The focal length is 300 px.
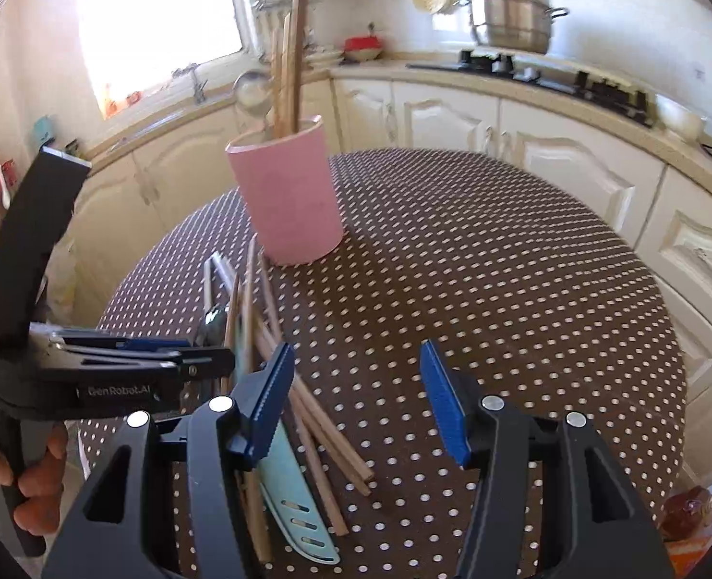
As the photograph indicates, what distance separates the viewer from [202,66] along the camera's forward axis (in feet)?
3.61

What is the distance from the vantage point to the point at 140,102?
100.6 cm

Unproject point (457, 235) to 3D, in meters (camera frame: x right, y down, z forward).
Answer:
(0.091, -0.048, 0.252)

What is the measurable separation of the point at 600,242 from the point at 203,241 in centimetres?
43.0

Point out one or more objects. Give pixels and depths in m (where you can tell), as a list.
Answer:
- counter (522, 90): 0.453 m
- window (162, 28)
- steel stockpot (511, 16)

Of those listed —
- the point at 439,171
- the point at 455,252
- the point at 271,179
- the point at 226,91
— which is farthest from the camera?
the point at 226,91

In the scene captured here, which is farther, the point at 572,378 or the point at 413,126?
the point at 413,126

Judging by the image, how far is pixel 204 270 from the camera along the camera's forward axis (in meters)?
0.27

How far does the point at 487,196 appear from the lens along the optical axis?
0.960 feet

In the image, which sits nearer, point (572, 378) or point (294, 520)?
point (294, 520)

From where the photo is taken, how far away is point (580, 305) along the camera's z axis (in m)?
0.18

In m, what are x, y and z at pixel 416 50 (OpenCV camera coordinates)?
(0.327, -1.276, 1.185)

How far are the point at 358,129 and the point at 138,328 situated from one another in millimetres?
1124

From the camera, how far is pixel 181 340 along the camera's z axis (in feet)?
0.60

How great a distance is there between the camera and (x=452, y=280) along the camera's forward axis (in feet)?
0.71

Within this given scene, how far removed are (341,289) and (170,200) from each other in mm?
1085

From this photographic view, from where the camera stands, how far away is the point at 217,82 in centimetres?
118.5

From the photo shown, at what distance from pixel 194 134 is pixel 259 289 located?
1002 mm
